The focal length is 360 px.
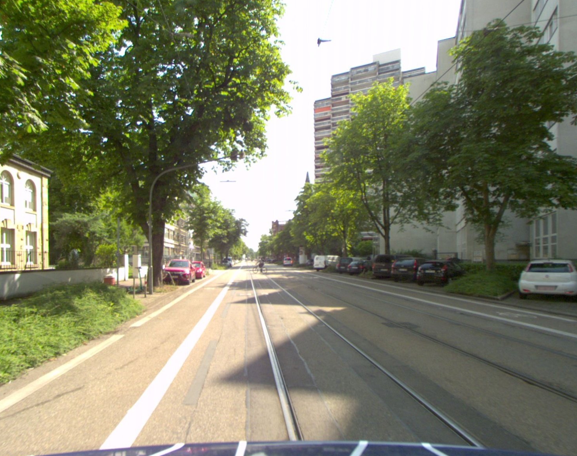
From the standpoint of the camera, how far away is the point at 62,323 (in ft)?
22.5

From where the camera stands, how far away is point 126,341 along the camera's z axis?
23.8 feet

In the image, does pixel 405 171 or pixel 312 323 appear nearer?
pixel 312 323

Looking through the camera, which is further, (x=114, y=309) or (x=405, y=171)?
(x=405, y=171)

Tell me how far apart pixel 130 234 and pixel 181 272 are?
2248 cm

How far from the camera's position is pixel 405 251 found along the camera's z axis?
43.9 m

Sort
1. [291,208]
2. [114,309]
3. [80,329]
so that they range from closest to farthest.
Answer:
[80,329] < [114,309] < [291,208]

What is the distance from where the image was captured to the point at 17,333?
571cm

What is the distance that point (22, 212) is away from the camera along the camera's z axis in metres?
21.3

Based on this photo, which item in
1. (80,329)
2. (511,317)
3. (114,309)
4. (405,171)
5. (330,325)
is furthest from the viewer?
(405,171)

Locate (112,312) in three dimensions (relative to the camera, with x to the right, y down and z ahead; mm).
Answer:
(-4694, 2218, 8767)

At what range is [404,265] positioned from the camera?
76.4 feet

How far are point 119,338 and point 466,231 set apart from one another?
33715 millimetres

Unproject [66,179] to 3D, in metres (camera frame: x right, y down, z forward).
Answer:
(-10.83, -2.35, 16.36)

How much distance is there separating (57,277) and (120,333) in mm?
8832

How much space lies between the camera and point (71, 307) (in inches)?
307

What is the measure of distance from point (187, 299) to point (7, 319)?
958 cm

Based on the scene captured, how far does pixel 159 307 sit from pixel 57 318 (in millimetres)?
5655

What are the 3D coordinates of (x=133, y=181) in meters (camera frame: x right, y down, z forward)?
(-7.15, -2.10, 15.76)

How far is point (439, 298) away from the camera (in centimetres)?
1506

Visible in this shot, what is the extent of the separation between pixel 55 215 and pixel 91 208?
236 inches

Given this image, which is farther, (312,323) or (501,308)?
(501,308)

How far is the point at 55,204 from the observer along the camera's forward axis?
99.3 feet
